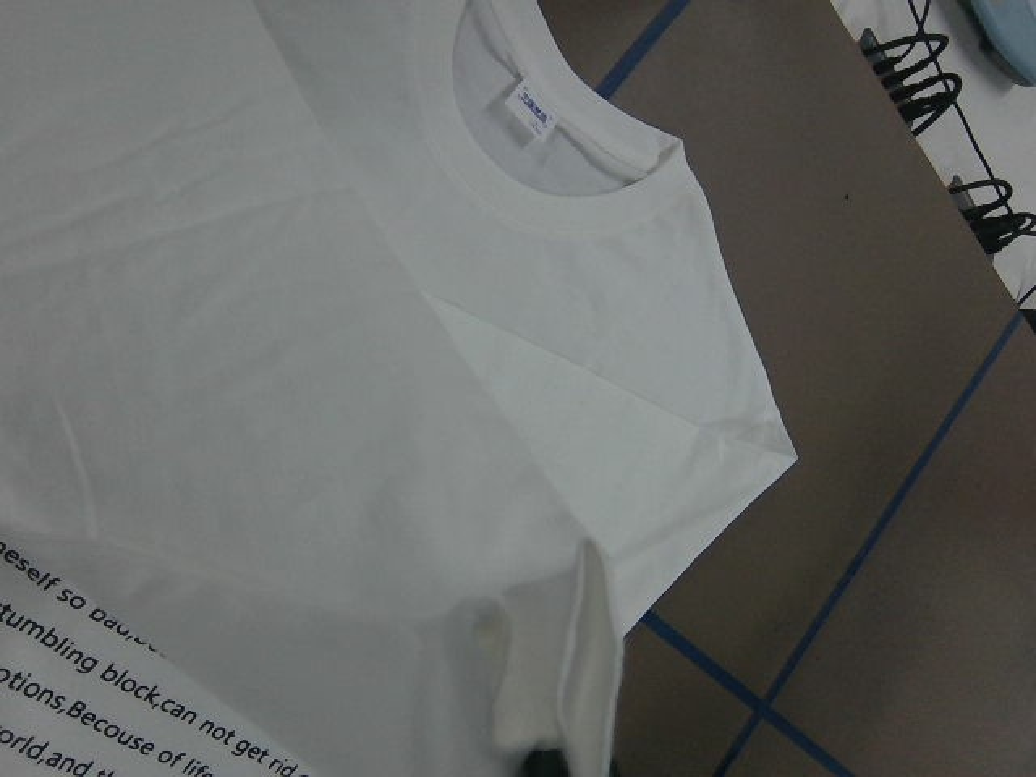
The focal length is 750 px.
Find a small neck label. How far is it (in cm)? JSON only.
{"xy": [523, 104], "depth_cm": 41.8}
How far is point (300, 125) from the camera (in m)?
0.368
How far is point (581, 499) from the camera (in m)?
0.465
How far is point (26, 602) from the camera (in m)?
0.346
